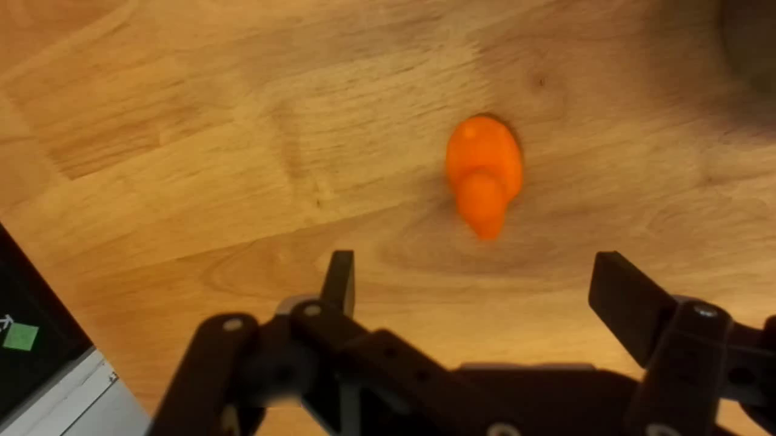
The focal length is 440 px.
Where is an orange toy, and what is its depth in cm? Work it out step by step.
Location: (483, 164)
Edge pixels: (469, 119), (502, 224)
Apparent size = √((502 - 469)² + (224 - 119)²) = 110 px
Real size ≈ 5.2 cm
Depth = focal length · real size / apparent size = 440 · 5.2 / 110 = 20.8 cm
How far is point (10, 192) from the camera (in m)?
0.338
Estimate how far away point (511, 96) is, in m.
0.218
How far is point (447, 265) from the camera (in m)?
0.272
